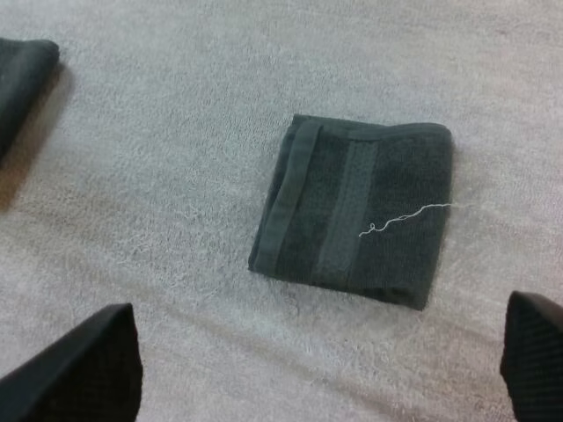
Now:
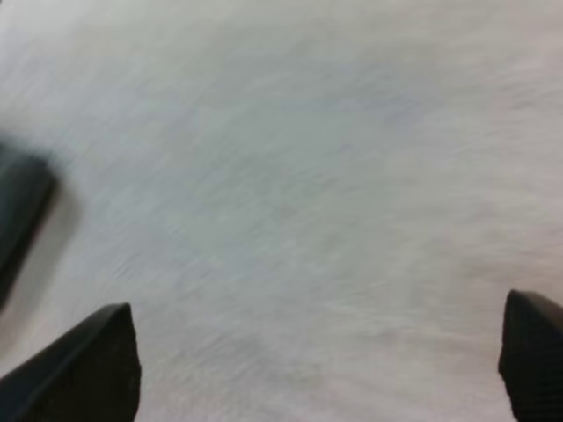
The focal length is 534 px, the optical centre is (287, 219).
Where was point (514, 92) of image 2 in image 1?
[504, 25]
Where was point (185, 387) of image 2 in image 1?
[203, 246]
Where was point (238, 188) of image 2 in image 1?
[260, 86]
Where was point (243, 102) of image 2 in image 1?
[268, 14]
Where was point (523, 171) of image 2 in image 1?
[508, 86]
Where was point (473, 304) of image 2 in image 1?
[461, 184]
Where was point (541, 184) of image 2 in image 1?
[521, 96]
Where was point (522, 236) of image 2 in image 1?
[504, 135]
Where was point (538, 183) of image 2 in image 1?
[519, 95]
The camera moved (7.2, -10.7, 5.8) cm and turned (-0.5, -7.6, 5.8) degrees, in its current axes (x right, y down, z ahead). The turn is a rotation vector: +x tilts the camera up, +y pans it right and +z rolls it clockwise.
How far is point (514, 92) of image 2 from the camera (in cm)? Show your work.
In image 1: (504, 25)
Lens distortion: small
Corrected for the turn = (504, 25) rotated by (0.5, 7.6, -5.8) degrees = (569, -19)
Shift in y = -19 - 92 = -111 px
Pixels from centre = -19 - 219 = -238 px
Depth = (focal length * move down - pixels from centre * move ahead) / shift = (534 * (-10.7) - (-238) * 5.8) / (-111) = (-5713.8 - (-1380.4)) / (-111) = -4333.4 / (-111) = 39.0 cm
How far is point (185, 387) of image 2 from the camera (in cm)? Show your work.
In image 1: (203, 246)
Lens distortion: small
Corrected for the turn = (203, 246) rotated by (0.5, 7.6, -5.8) degrees = (277, 246)
Shift in y = 246 - 387 = -141 px
Pixels from centre = 246 - 219 = 27 px
Depth = (focal length * move down - pixels from centre * move ahead) / shift = (534 * (-10.7) - 27 * 5.8) / (-141) = (-5713.8 - 156.6) / (-141) = -5870.4 / (-141) = 41.6 cm
